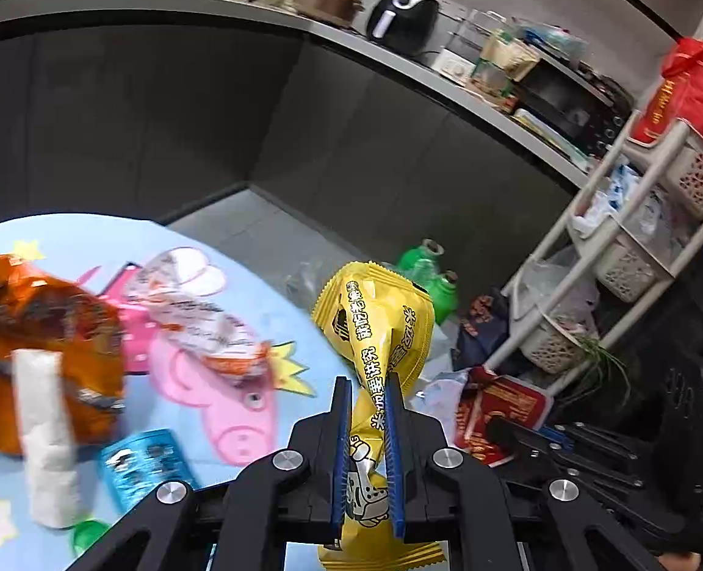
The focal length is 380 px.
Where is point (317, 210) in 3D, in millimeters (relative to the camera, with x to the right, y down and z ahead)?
(-144, -313, 1535)

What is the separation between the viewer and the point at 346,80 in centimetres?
122.7

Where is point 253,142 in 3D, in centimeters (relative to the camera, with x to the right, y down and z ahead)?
(-40.0, -58.1, 141.0)

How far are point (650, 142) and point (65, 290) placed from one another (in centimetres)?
98.4

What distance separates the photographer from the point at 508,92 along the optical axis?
1.152 m

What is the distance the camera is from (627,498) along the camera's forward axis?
5.35 inches

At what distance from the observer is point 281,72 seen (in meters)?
1.245

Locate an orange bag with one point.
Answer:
(22, 340)

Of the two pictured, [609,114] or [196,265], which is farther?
[609,114]

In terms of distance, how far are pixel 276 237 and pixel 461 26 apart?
45.43 inches

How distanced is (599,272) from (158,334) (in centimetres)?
83.8

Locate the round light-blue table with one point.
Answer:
[230, 474]

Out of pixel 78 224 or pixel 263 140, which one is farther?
pixel 263 140

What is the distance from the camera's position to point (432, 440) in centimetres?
9.0

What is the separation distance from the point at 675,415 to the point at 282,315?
354 millimetres

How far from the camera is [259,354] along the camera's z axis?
0.288m

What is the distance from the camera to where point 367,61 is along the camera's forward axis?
1166mm

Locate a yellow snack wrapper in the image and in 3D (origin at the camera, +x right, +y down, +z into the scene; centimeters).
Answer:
(376, 329), at (0.9, 1.5, 12.9)

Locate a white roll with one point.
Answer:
[47, 438]

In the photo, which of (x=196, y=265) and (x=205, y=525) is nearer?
(x=205, y=525)

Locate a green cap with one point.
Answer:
(90, 535)

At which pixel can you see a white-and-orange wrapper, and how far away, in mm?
(205,322), 295 mm

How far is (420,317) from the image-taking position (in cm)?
14.1
